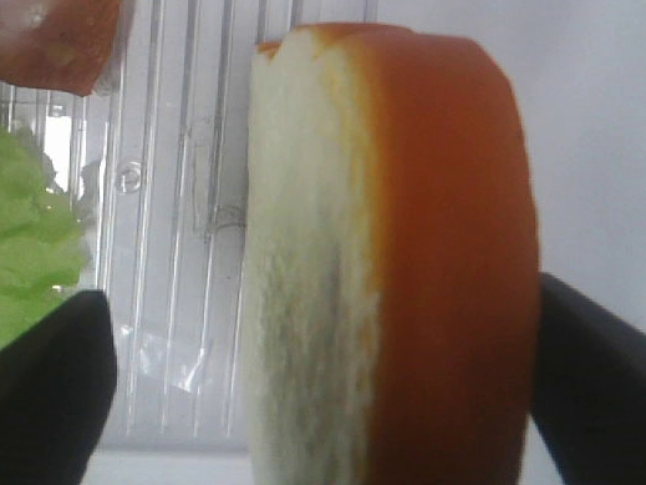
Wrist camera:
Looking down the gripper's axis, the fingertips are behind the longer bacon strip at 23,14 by 0.093m.
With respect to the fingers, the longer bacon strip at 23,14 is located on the left.
